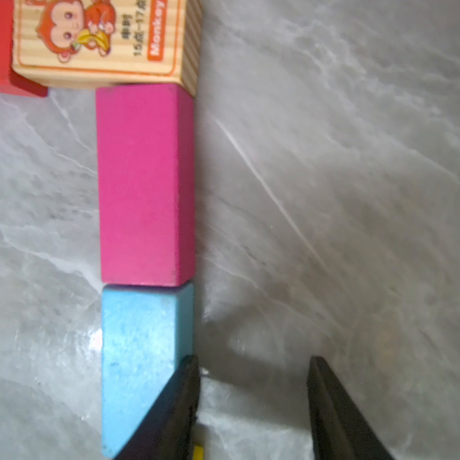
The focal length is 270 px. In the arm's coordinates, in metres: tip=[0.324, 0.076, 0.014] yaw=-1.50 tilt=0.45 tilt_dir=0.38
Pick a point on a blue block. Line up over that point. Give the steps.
Blue block: pixel (141, 345)
Spot straight below the gripper: (257, 362)
Error right in the image: about -0.037 m
Error up in the image: about 0.010 m
Image right, in the arm's axes = (cos(yaw), sin(yaw)) = (cos(-1.50), sin(-1.50)) = (0.071, -0.997)
Image up, in the arm's axes = (-sin(yaw), cos(yaw)) = (0.997, 0.071)
Move = error right * image right + error up * image up = -0.037 * (0.071, -0.997) + 0.010 * (0.997, 0.071) = (0.007, 0.038) m
Goal = tip + move = (0.324, 0.076) + (0.007, 0.038) = (0.331, 0.114) m
Length of the move = sqrt(0.007^2 + 0.038^2) = 0.039 m
Already lined up (within 0.02 m)? 0.039 >= 0.02, so no
